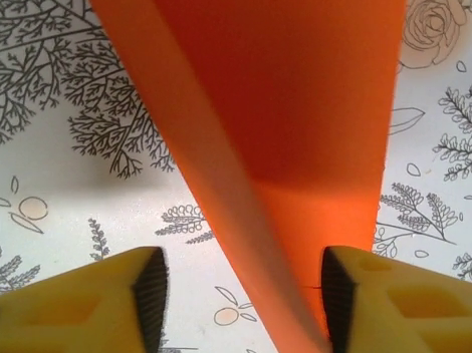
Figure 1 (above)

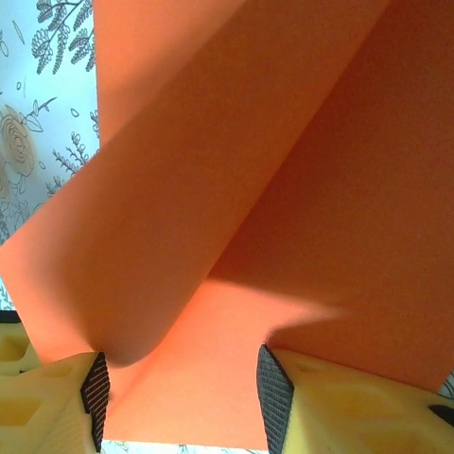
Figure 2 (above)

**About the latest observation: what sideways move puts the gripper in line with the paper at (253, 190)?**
right 0.5 in

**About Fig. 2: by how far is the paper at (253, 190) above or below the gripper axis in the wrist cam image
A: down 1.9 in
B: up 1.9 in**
B

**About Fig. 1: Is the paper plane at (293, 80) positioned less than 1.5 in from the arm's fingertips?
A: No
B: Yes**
A

